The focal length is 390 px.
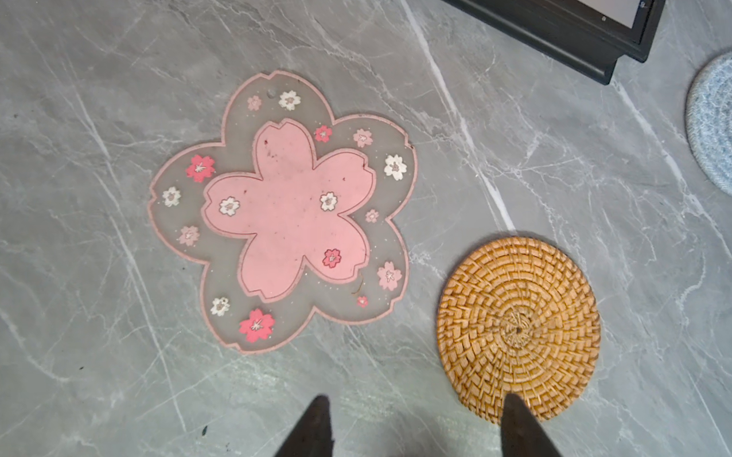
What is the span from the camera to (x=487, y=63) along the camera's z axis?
0.801 feet

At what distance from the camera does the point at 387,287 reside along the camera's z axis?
9.39 inches

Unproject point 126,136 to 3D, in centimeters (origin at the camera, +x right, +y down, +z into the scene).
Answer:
(-13.5, -5.1, 24.1)

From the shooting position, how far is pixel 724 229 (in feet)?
0.797

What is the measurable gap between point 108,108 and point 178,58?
0.153ft

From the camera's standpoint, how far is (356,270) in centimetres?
24.0

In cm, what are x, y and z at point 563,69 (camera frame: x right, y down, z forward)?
(13.7, -10.4, 24.5)

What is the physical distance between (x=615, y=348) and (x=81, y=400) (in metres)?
0.316

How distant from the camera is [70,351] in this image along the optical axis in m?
0.239

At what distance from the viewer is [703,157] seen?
23.8 centimetres

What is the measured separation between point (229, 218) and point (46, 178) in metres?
0.100

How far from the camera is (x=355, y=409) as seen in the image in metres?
0.239

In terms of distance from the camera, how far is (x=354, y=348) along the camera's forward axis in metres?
0.240

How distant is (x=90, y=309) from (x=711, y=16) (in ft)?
1.478

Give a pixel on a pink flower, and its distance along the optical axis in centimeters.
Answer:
[284, 213], 24.0 centimeters
